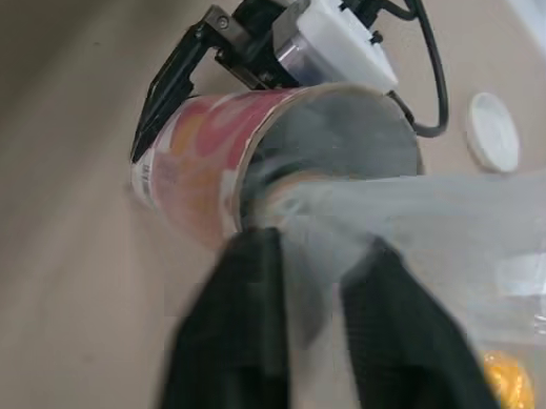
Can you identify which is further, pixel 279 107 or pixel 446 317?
pixel 279 107

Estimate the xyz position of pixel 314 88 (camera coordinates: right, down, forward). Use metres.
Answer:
(0.012, -0.035, 0.124)

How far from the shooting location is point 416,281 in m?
0.074

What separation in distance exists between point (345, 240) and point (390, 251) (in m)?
0.012

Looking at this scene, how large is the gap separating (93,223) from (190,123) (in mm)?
88

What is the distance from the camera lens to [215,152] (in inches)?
5.17

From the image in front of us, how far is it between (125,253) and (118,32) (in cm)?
13.0

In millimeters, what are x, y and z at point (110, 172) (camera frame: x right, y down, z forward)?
(-88, -17, 221)

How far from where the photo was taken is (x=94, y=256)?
0.207 meters

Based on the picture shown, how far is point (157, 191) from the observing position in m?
0.183

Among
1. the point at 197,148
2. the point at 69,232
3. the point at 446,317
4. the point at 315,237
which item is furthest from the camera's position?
the point at 69,232

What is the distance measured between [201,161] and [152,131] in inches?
2.19

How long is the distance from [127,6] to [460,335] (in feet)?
0.842

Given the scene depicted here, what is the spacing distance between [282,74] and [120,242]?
121 millimetres

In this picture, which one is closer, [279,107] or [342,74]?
[279,107]

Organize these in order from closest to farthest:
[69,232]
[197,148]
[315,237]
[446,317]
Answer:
[446,317] → [315,237] → [197,148] → [69,232]

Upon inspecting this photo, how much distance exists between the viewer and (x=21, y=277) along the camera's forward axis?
0.184 m

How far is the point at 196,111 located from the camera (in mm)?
165

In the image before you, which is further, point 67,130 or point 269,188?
point 67,130

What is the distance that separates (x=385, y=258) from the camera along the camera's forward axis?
0.077 metres

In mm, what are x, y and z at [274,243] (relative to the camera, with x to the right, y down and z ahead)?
(0, 8, 83)

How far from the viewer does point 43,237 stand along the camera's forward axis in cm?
19.4

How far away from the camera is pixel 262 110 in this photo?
0.121 metres
